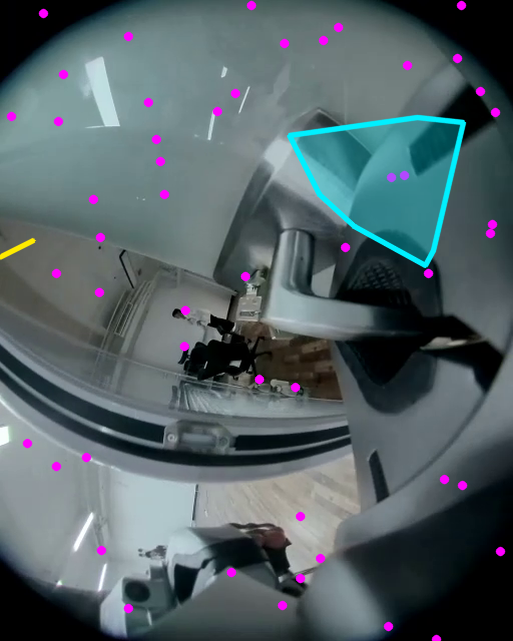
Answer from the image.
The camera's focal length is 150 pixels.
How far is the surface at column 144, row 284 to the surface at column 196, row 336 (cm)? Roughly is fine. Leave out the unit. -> 246
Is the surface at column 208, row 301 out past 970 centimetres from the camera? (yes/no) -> no
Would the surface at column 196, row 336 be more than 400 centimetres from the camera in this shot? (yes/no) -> yes
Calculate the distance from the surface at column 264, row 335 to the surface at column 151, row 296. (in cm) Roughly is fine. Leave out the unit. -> 439
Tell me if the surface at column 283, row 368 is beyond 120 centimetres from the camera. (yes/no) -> yes
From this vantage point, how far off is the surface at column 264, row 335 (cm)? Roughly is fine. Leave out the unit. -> 253
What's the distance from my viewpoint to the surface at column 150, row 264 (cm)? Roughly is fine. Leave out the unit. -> 449
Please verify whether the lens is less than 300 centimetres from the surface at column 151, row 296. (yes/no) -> no
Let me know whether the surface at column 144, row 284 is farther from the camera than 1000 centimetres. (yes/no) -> no
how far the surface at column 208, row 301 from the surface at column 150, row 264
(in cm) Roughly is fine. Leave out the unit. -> 249
